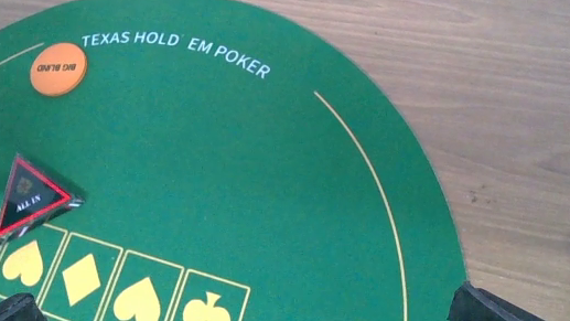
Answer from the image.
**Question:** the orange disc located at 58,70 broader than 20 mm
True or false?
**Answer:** True

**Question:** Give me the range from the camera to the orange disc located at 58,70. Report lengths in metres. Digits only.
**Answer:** 0.350

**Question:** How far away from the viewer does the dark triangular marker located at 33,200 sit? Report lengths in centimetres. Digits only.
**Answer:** 30.3

